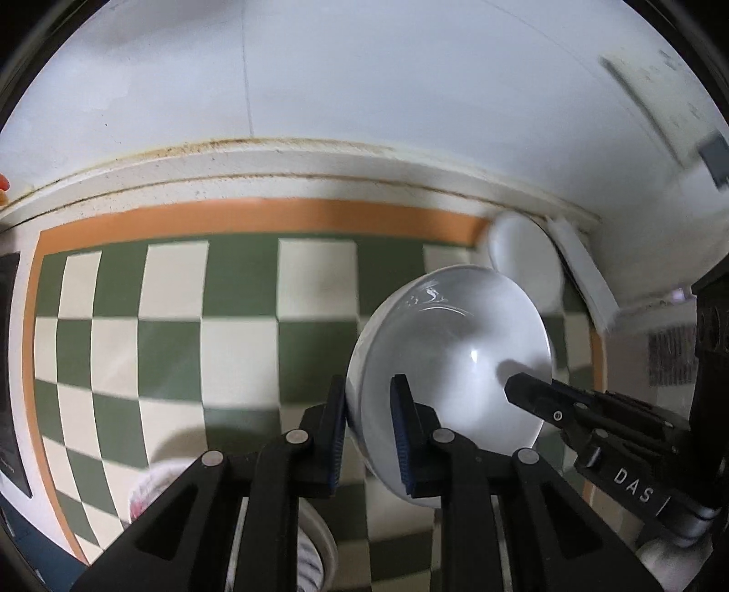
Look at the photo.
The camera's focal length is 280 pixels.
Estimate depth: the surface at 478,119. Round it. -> About 0.23 meters.
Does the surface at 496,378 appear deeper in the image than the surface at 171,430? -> no
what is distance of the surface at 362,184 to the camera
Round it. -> Depth: 0.28 meters.
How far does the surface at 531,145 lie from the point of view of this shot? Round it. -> About 0.26 meters from the camera.
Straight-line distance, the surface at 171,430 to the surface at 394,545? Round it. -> 0.26 meters or so.
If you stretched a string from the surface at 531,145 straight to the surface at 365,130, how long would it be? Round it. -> Just about 0.21 meters.
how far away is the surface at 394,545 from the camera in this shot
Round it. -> It's 0.22 meters away.
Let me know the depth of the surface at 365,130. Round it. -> Roughly 0.26 meters.
